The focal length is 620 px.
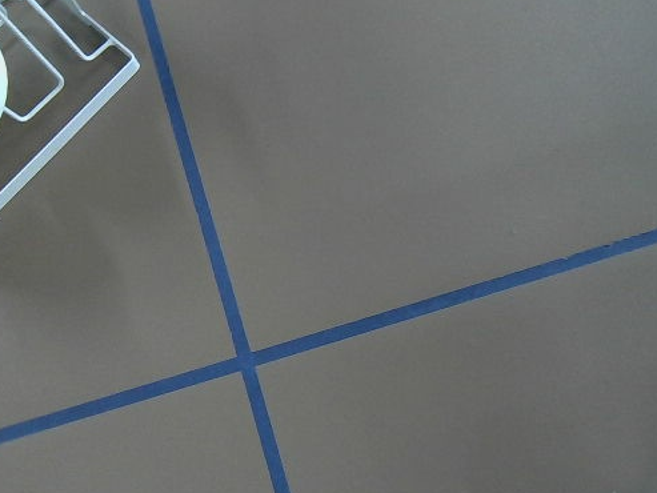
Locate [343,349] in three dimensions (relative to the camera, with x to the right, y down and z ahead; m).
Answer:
(0.010, 0.071, 0.421)

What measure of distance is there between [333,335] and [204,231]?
11.8 cm

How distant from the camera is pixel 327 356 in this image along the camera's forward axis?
16.55 inches

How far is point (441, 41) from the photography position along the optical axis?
1.547ft

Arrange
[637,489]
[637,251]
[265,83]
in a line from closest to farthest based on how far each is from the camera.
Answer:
[637,489] → [637,251] → [265,83]

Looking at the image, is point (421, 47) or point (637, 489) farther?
point (421, 47)

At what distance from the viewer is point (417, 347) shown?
16.57 inches

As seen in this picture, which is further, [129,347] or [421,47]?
[421,47]

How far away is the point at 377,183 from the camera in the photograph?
17.62 inches

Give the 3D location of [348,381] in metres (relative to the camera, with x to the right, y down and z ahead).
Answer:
(0.014, 0.092, 0.417)

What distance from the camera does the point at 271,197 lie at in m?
0.45

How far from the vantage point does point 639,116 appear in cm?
45.5

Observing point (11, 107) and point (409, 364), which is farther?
point (11, 107)

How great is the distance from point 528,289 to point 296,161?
18.7cm

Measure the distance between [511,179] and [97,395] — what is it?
0.33 m

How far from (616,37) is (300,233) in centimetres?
27.8

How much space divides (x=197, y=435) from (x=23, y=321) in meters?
0.15

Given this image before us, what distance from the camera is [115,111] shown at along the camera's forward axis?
0.46m

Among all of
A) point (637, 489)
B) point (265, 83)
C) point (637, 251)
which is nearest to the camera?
point (637, 489)

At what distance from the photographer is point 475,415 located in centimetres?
41.0

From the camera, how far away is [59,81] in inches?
18.02

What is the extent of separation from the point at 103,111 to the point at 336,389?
26.6 centimetres

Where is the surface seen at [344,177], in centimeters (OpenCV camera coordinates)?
(1.1, -4.9, 44.9)
